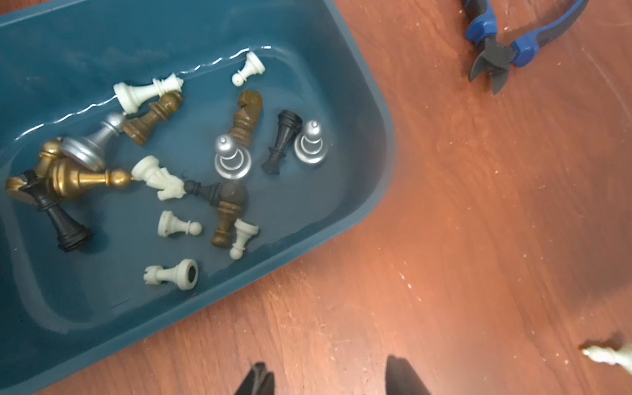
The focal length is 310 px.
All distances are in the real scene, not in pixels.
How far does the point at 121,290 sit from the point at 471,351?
23.8 cm

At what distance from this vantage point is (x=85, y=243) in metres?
0.20

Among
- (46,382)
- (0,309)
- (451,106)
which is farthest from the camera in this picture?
(451,106)

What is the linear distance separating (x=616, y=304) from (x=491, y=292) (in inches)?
3.89

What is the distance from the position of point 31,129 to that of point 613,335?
429 millimetres

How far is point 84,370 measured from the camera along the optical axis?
0.669ft

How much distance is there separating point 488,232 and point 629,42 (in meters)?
0.22

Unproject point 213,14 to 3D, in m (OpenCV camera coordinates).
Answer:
(-0.067, -0.112, 0.203)

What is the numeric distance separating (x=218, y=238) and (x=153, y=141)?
84 mm

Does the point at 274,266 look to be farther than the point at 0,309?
No

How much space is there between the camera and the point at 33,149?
21.5 cm

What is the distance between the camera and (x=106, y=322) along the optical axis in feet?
0.66

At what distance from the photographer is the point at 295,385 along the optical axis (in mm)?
204

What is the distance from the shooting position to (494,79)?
0.786ft

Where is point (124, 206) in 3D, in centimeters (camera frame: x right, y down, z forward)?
(-12.9, 0.6, 21.5)

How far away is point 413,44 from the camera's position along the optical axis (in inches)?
9.84

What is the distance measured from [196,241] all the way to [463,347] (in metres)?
0.20

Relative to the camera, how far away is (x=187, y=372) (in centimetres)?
20.7

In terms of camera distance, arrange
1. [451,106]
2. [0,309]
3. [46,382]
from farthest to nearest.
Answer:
1. [451,106]
2. [0,309]
3. [46,382]

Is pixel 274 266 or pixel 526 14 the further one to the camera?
pixel 526 14

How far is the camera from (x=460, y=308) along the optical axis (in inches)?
8.43

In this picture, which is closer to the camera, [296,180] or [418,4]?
[296,180]

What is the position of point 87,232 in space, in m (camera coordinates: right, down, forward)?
(-0.142, 0.020, 0.201)
